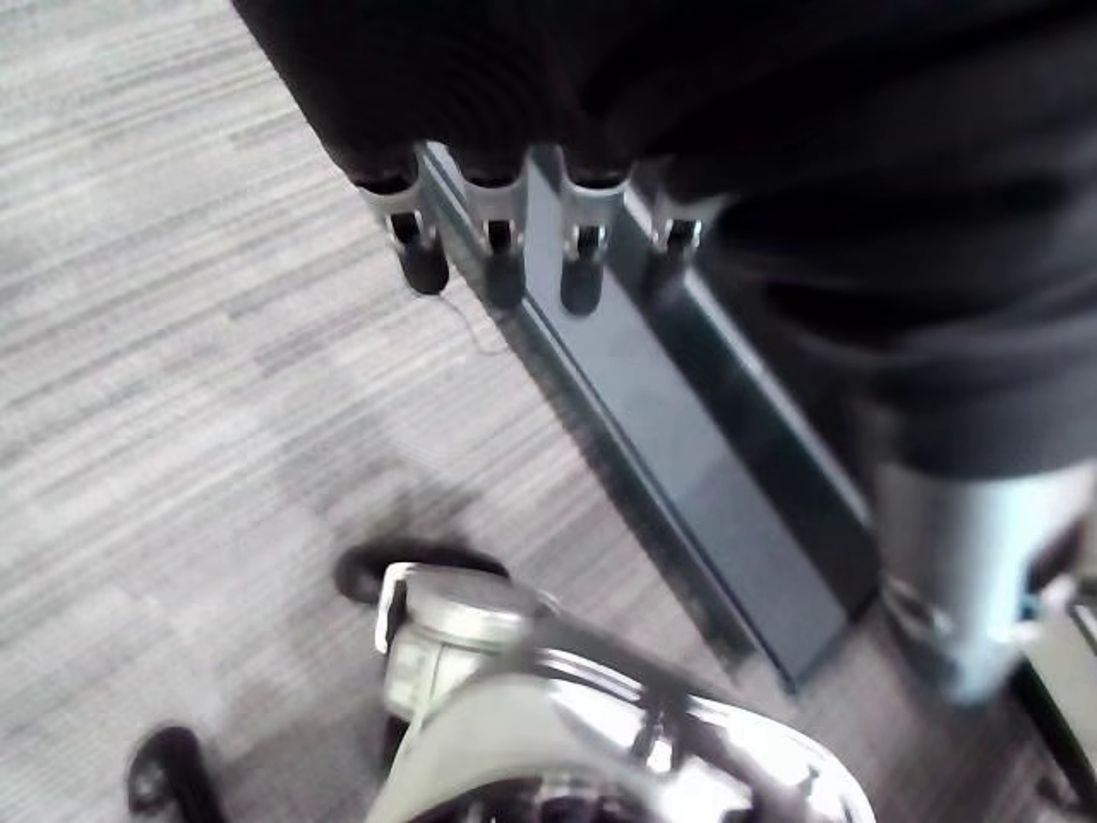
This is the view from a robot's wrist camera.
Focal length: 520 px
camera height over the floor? 24.6 inches.
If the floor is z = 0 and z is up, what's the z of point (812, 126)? 23.1 inches.
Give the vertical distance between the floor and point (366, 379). 0.0 inches.
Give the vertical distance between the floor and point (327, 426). 0.0 inches.
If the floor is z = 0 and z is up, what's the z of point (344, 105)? 21.7 inches.
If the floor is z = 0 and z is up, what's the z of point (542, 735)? 13.7 inches.
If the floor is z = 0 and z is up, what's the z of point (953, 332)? 22.8 inches.
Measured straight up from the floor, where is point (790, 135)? 23.0 inches.
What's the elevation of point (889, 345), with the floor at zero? 22.5 inches.
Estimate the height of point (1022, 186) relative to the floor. 23.3 inches.
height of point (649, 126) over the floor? 22.6 inches.
